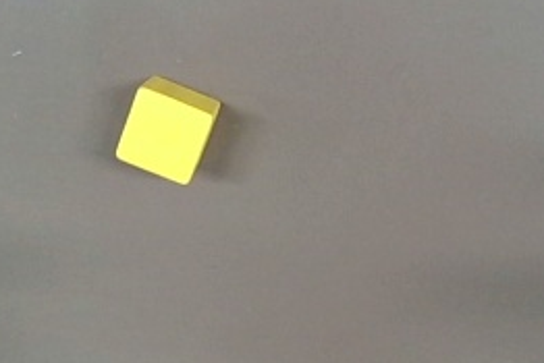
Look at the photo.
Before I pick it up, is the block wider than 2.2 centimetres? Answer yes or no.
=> yes
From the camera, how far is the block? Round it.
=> 50 centimetres
